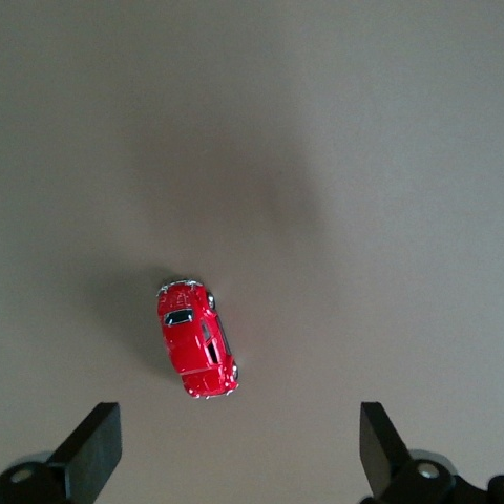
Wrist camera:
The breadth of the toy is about 5.0cm.
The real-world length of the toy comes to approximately 10.5cm.
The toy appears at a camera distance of 32.6cm.
